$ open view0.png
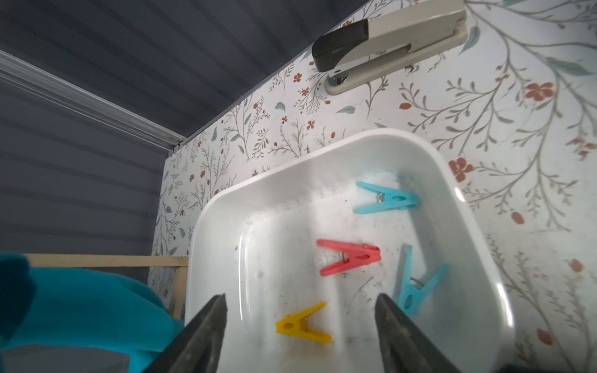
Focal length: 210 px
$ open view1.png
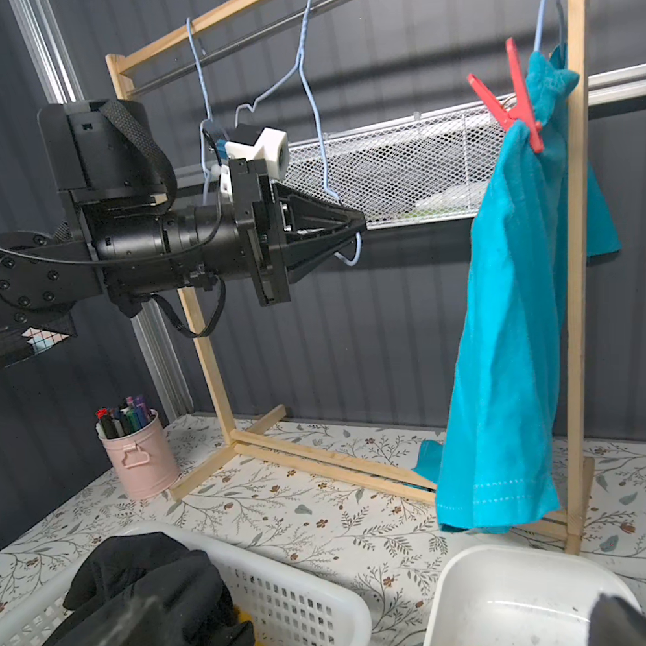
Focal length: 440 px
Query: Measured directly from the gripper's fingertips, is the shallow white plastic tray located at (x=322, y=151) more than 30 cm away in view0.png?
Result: No.
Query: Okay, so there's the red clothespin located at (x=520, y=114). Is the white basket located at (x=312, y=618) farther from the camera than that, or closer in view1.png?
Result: Farther.
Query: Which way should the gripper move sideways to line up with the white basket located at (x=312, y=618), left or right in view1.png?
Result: Left.
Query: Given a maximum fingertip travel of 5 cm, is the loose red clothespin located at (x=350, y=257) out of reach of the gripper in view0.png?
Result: Yes.
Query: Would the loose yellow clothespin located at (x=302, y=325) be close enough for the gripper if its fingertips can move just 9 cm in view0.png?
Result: No.
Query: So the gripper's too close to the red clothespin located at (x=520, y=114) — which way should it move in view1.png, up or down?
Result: Down.
